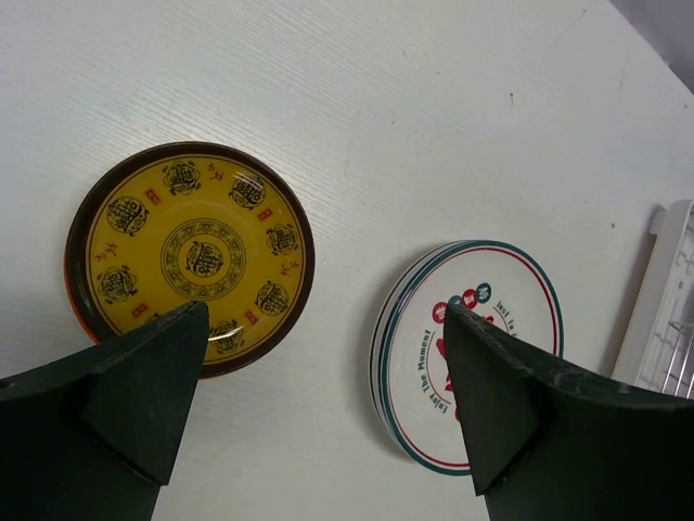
- Would shifting the yellow plate seen at (x=189, y=221) to the right be the way to align it with the stationary gripper?
- yep
- Is the claw currently positioned left of the white plate seen at (x=488, y=276)?
- yep
- would the gripper's fingertips end up beyond the yellow plate seen at (x=189, y=221) after going 10 inches forward?
- yep
